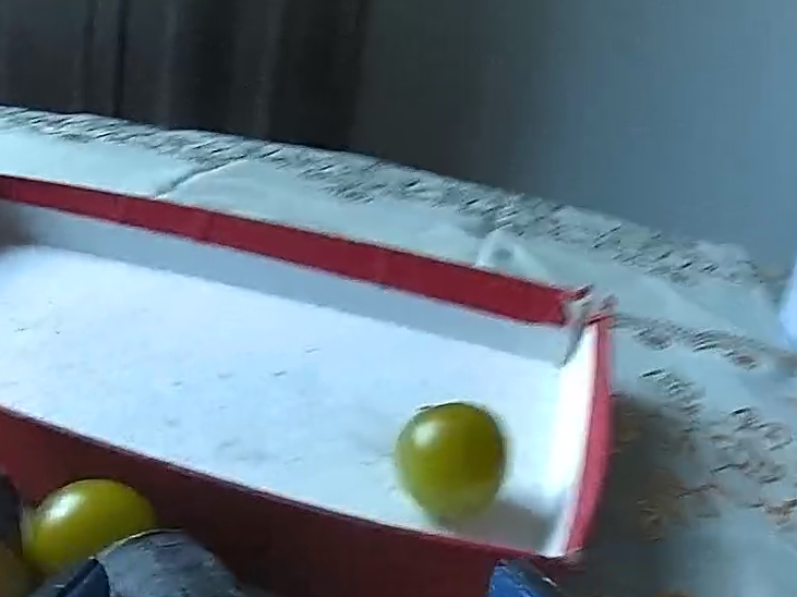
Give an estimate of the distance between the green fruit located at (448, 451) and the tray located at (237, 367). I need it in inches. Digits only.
4.4

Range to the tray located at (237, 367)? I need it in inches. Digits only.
12.4

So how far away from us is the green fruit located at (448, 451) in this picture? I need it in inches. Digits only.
9.0

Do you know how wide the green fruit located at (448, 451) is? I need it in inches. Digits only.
1.3

